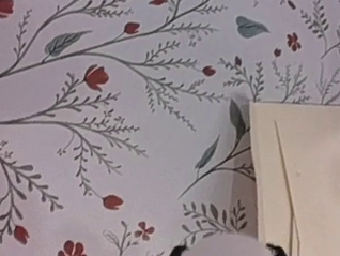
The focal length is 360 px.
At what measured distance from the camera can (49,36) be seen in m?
0.208

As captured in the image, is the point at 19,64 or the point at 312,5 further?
the point at 312,5

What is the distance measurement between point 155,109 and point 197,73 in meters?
0.041

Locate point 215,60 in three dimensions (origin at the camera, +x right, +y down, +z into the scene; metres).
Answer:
(0.032, -0.048, 0.255)

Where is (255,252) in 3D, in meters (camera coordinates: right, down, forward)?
(0.013, 0.020, 0.056)

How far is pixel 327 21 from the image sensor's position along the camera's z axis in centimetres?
31.5

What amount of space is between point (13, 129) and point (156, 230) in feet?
0.337

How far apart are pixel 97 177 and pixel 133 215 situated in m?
0.031

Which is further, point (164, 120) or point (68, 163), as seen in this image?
point (164, 120)

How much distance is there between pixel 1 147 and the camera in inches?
7.48

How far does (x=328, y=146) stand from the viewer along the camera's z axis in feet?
0.950

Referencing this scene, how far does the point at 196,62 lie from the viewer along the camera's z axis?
0.248 meters

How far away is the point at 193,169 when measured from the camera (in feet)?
0.776

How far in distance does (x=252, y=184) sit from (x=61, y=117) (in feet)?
0.451

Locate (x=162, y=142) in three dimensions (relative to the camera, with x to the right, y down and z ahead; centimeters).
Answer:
(-0.4, 0.9, 23.0)

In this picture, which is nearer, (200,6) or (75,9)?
(75,9)

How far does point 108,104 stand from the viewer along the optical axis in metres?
0.219

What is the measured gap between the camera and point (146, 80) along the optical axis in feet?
0.758

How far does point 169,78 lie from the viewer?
238mm

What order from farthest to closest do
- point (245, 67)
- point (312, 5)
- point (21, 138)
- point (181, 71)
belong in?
point (312, 5), point (245, 67), point (181, 71), point (21, 138)

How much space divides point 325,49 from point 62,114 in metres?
0.237

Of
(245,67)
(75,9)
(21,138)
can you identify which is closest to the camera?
(21,138)

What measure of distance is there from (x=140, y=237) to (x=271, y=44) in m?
0.178
